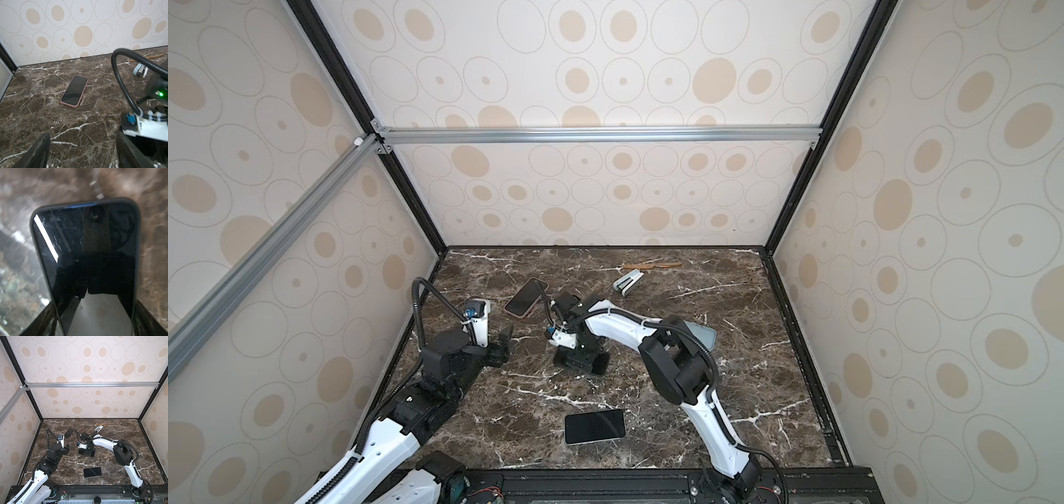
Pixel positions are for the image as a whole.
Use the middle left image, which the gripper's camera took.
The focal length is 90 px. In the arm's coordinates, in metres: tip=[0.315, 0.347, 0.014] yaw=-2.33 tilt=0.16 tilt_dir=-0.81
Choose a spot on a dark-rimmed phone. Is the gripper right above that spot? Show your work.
Dark-rimmed phone: pixel (91, 233)
Spot straight below the gripper: (94, 304)
Error right in the picture ≈ -0.001 m
Error up in the picture ≈ 0.067 m
Picture right, in the arm's axes = (cos(yaw), sin(yaw)) = (cos(-2.33), sin(-2.33)) = (-0.688, -0.725)
Picture up, in the arm's axes = (-sin(yaw), cos(yaw)) = (0.725, -0.688)
Move = error right × picture right + error up × picture up = -0.001 × (-0.688, -0.725) + 0.067 × (0.725, -0.688) = (0.049, -0.045) m
New position = tip + move = (0.315, 0.347) + (0.049, -0.045) = (0.364, 0.302) m
Length of the move = √(0.049² + (-0.045)²) = 0.067 m
Lined up (within 0.02 m)? 0.067 ≥ 0.02, so no
